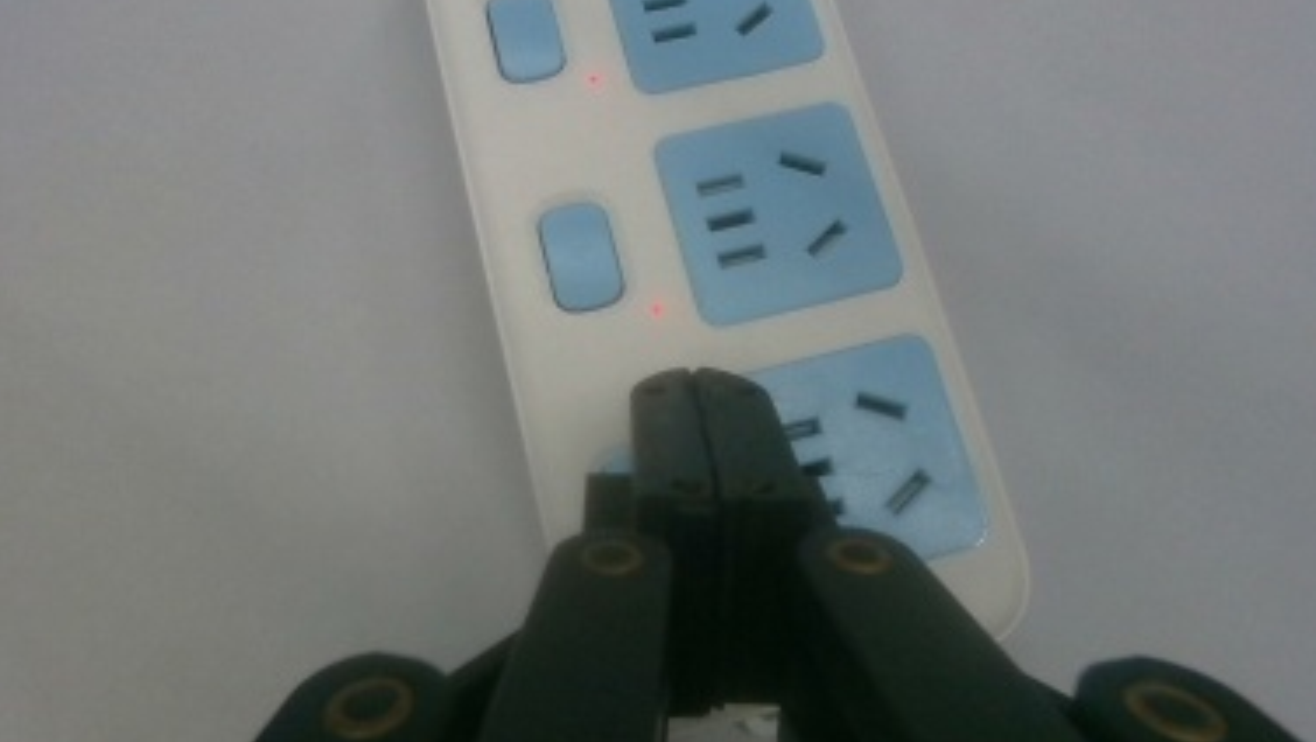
**Question:** How much jaw opening does the blue switch require? Use m. Just the number.
**Answer:** 0.011

**Question:** What is the real-world size of the blue switch at its longest? Use m. Just the number.
**Answer:** 0.018

